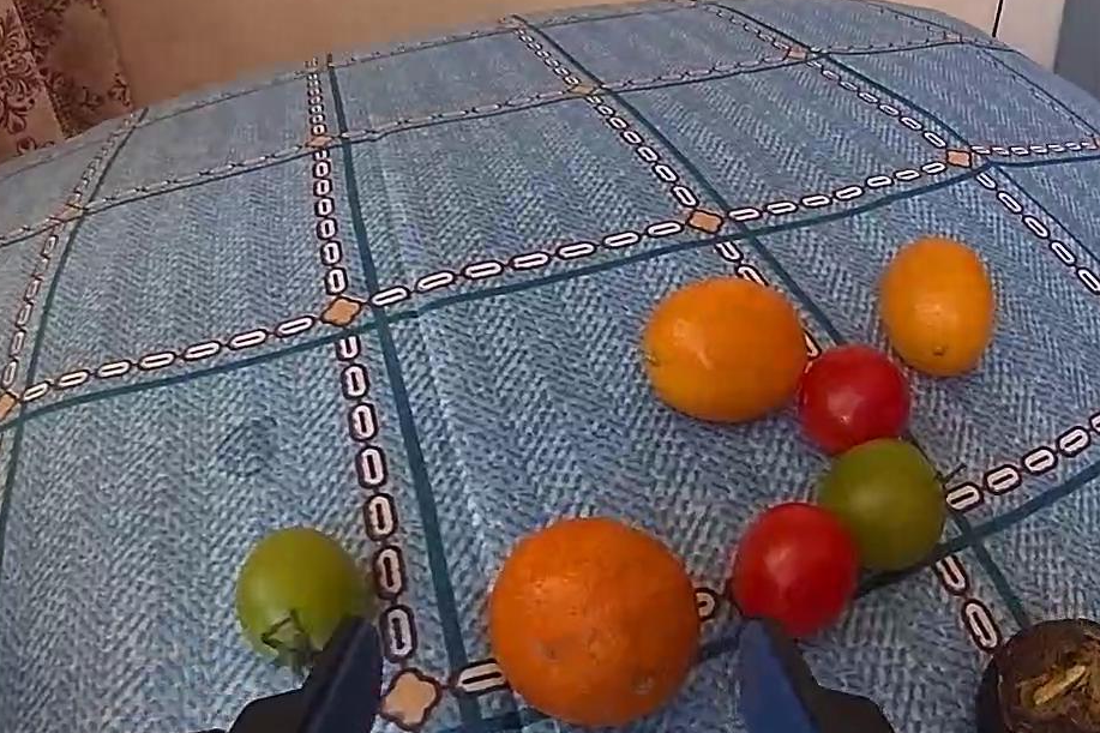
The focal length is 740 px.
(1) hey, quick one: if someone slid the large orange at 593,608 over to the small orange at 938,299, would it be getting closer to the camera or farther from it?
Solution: farther
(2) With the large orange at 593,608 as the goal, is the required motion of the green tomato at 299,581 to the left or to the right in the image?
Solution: right
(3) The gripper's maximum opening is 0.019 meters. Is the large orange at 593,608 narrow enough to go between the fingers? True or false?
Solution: false
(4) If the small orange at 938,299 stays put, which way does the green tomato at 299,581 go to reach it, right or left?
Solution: right
